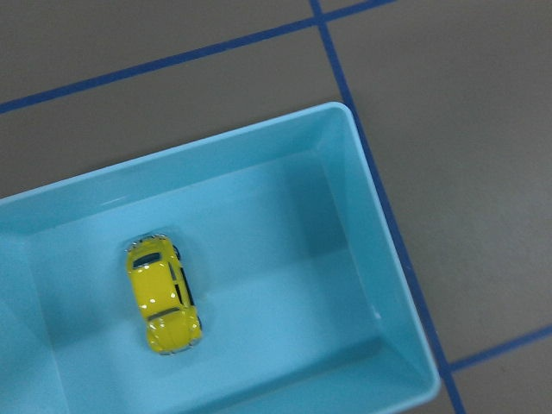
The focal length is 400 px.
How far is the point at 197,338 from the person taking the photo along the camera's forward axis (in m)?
0.366

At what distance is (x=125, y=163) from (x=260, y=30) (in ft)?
0.732

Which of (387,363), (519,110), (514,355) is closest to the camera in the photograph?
(387,363)

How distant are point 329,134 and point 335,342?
0.203 m

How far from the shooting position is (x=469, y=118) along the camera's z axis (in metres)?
0.429

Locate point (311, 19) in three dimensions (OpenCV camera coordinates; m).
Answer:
(0.040, -0.202, 0.431)

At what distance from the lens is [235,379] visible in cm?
38.4

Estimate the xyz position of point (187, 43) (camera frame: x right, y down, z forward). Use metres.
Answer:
(-0.091, -0.171, 0.419)

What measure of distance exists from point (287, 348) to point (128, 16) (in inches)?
14.85

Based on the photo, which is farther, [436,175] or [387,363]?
[436,175]

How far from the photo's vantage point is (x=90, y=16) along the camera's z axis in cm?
41.4

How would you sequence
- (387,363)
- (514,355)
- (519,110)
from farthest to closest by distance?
1. (519,110)
2. (514,355)
3. (387,363)

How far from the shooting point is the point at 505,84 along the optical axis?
0.436 meters

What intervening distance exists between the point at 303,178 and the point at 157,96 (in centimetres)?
17.3

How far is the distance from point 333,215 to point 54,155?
0.937 feet

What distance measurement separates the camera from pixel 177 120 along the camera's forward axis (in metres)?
0.411

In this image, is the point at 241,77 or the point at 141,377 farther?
the point at 241,77

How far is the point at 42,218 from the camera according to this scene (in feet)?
1.155

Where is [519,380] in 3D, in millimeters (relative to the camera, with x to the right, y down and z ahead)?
(247, 176, 400)

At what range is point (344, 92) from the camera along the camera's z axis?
42.5cm

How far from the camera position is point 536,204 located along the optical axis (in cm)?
42.3

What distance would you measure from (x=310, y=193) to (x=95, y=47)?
10.53 inches

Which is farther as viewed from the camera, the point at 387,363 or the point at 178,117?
the point at 178,117
